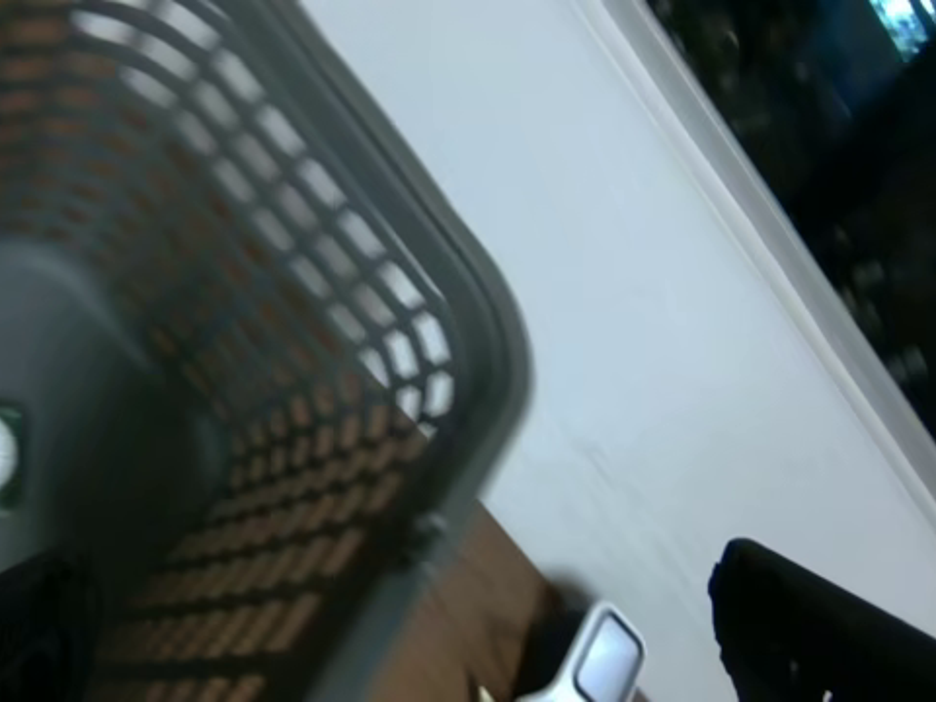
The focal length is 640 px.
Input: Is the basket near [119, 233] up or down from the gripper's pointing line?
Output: down
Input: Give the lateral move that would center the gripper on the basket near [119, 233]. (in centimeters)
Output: left 18.4 centimetres
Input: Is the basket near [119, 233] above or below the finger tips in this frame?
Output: above
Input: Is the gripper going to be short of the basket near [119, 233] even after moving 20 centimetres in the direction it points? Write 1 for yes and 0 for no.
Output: 1
